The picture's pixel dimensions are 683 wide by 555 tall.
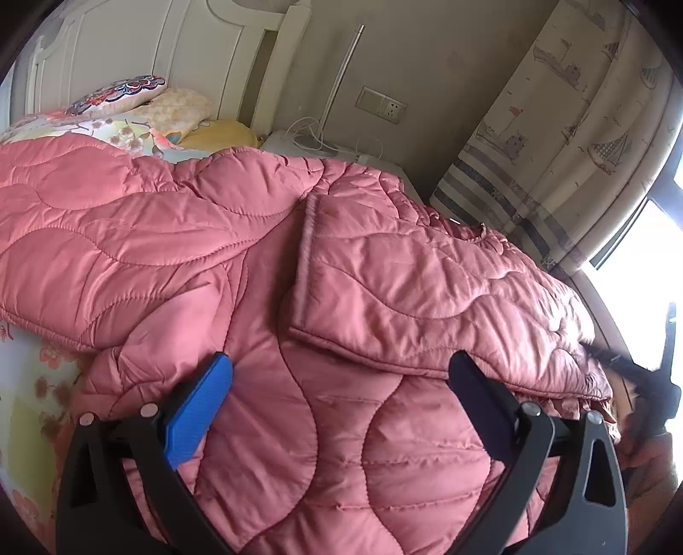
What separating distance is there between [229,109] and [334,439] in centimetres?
100.8

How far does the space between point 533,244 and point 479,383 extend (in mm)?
651

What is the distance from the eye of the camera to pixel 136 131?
0.213 metres

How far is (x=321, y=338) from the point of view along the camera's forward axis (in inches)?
4.88

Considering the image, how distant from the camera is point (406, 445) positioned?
0.352 feet

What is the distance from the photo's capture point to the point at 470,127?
0.841 meters

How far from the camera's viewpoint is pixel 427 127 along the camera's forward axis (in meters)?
0.864

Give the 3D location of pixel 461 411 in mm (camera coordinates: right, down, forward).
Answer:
(71, 76, 129)

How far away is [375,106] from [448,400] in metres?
0.979

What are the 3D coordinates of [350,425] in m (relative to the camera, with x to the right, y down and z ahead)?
(0.005, 0.065, 0.107)

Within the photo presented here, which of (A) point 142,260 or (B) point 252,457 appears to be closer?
(B) point 252,457

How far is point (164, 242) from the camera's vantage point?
0.118 metres

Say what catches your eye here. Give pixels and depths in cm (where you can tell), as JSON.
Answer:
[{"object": "large pink quilted coat", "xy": [264, 264], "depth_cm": 15.1}, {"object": "white headboard", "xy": [127, 46]}, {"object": "bedside table", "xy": [284, 144], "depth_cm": 75.3}]

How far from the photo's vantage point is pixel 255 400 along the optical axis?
0.322 feet

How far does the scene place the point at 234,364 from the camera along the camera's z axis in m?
0.105

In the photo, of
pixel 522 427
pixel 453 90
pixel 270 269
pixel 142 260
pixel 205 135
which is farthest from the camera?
pixel 453 90

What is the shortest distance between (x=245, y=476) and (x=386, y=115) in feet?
3.433

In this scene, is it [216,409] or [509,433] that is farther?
[216,409]
